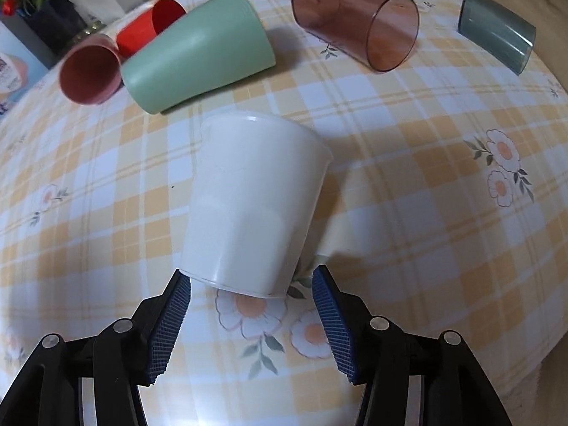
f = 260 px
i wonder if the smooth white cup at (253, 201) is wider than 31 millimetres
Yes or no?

yes

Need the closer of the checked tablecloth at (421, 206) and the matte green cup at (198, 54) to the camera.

the checked tablecloth

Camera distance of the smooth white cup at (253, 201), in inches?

~3.8 inches

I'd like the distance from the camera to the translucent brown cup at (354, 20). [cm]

~13.2 centimetres

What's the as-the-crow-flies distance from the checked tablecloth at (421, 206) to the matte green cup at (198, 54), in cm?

~16.9 centimetres

